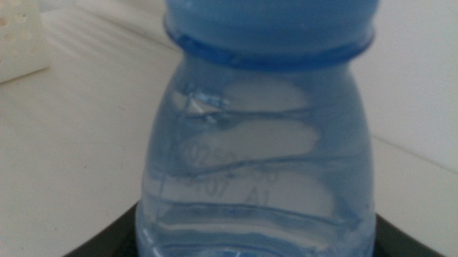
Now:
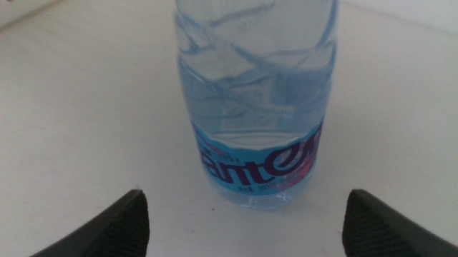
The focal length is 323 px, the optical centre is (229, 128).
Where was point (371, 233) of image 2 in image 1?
on the gripper
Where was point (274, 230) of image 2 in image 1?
out of view
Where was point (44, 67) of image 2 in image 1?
out of view
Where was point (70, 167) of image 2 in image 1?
out of view
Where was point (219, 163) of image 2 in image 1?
out of view
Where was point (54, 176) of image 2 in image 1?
out of view
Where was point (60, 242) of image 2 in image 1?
on the gripper
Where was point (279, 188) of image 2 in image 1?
out of view
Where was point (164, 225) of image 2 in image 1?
out of view
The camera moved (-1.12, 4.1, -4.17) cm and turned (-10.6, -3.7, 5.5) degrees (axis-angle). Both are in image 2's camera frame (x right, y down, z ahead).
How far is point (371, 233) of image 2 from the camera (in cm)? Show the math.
In image 1: it moves with the camera, so can't triangulate
Estimated depth ≈ 9.8 cm
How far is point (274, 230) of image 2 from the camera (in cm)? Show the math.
In image 1: out of view, so can't triangulate
Estimated depth ≈ 18.3 cm
